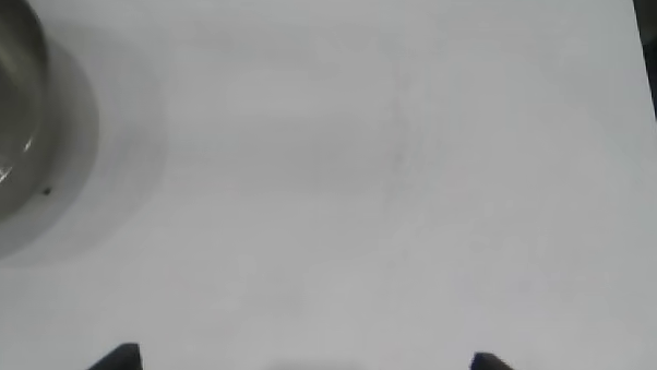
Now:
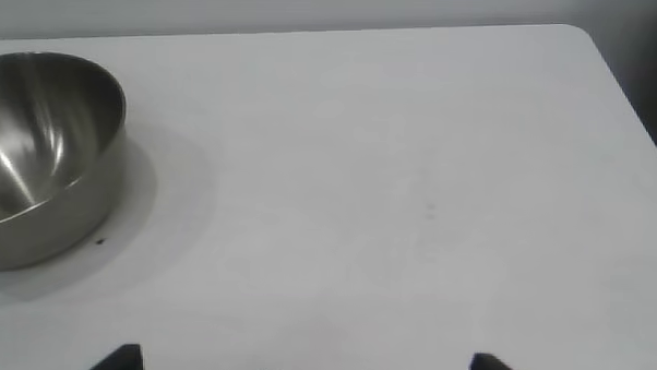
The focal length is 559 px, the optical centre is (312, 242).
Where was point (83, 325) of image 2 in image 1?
[46, 292]
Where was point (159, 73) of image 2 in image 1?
out of view
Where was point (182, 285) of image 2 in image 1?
[140, 246]
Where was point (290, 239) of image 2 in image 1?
[246, 192]
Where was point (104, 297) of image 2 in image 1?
[62, 259]
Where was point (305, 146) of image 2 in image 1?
[258, 65]
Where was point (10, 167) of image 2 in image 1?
out of view
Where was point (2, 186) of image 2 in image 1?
out of view
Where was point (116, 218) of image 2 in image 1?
[59, 160]
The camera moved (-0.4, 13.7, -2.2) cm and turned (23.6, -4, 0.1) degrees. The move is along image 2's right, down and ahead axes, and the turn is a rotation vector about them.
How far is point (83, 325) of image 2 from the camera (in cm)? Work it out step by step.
Same point in image 1: (46, 292)
Lens distortion: small
With the camera's turn undone = (46, 292) rotated by (-23.6, 4, -0.1) degrees = (62, 543)
Parallax in y = 543 − 325 = 218 px
Pixels from centre = 543 − 242 = 301 px
Depth = (focal length × move down − pixels from centre × move ahead) ÷ parallax = (559 × 13.7 − 301 × (-2.2)) ÷ 218 = (7658.3 − (-662.2)) ÷ 218 = 8320.5 ÷ 218 = 38.2 cm
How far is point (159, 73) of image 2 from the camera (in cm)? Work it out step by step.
Same point in image 1: out of view, so can't triangulate
Estimated depth ≈ 59.1 cm
